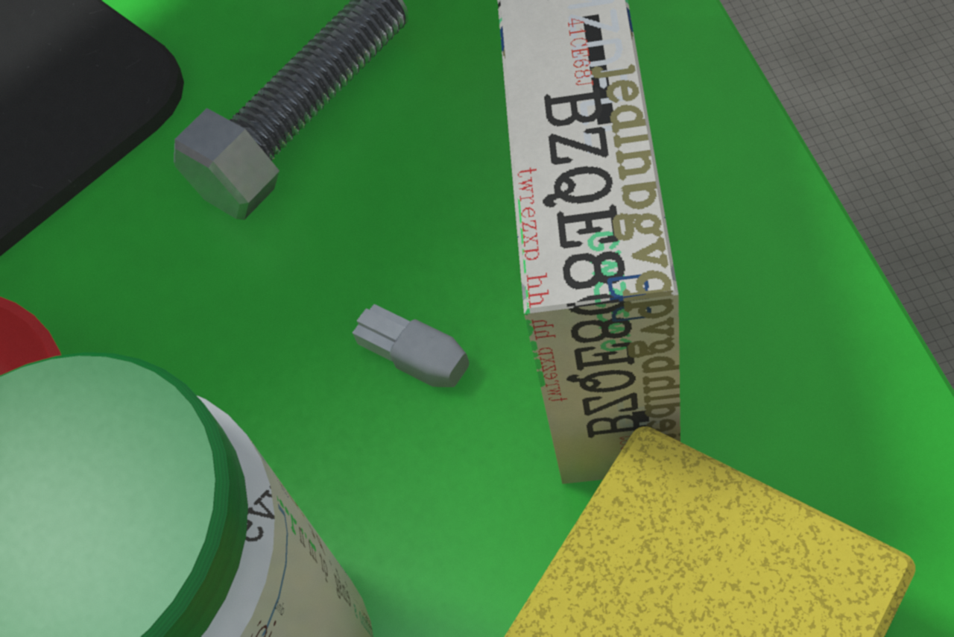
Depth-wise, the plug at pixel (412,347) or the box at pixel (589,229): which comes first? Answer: the box
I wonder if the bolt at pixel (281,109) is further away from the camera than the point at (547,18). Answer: yep
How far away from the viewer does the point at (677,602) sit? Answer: 26.6 cm
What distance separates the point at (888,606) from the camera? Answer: 25.9 cm
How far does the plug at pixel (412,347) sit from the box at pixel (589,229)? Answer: 9.9 cm
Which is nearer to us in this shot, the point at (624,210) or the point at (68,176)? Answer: the point at (624,210)
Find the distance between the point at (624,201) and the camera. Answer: 26.0 cm
